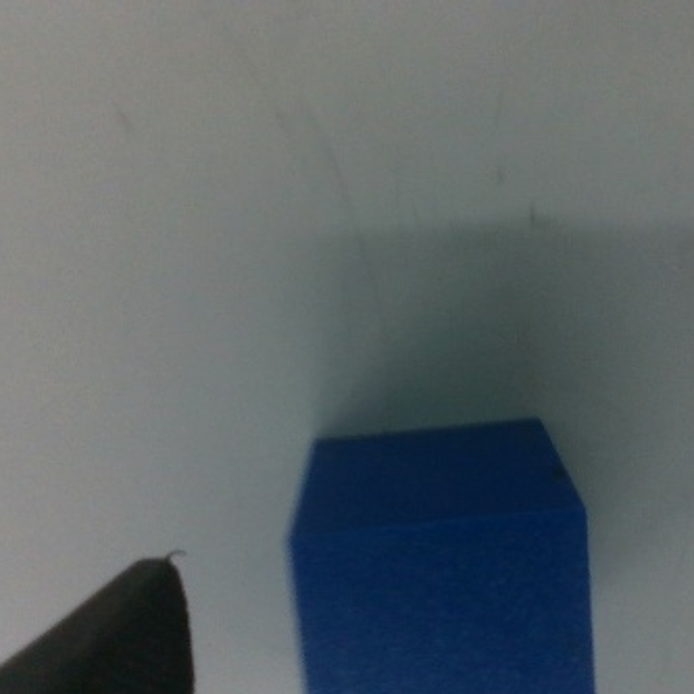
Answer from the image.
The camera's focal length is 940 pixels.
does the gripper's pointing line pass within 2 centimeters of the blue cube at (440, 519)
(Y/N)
Y
